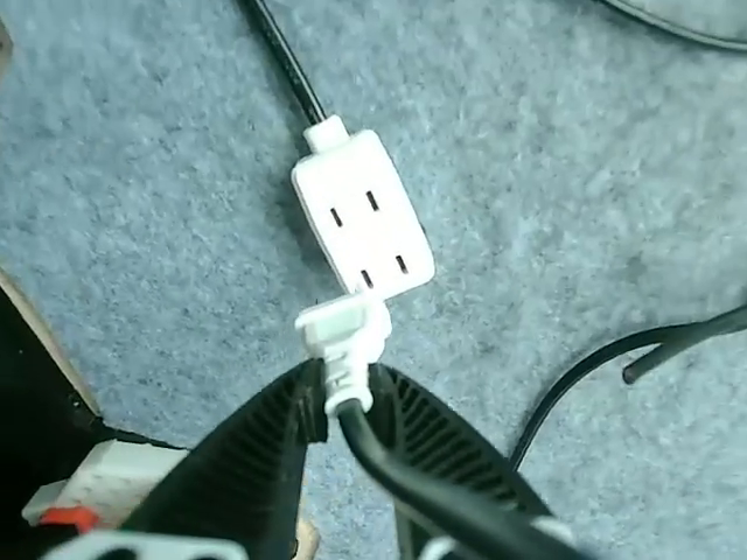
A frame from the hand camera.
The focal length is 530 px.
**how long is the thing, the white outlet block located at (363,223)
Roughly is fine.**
6 cm.

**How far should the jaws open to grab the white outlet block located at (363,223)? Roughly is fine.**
3 cm.

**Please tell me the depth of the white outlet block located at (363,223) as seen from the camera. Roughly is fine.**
16 cm.

